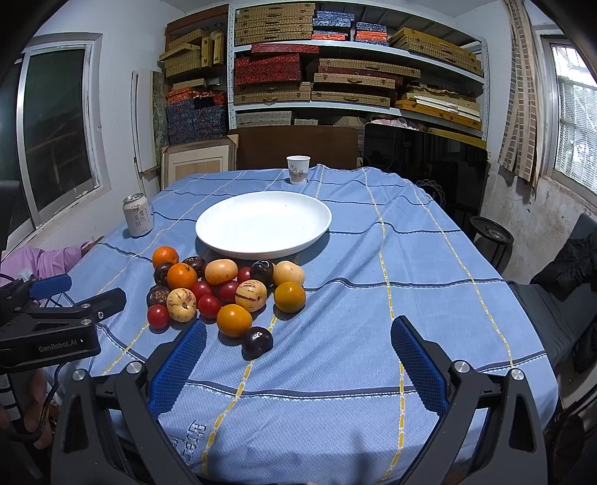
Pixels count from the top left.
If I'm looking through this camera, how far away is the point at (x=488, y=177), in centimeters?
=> It's 124.3 centimeters away.
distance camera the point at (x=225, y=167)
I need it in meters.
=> The depth is 1.466 meters.
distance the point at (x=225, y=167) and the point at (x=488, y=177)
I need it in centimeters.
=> It comes to 197.7 centimeters.
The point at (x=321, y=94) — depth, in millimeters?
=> Approximately 1239 millimeters.
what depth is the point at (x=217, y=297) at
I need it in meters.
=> It's about 0.285 meters away.
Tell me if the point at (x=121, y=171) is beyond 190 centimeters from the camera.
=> no
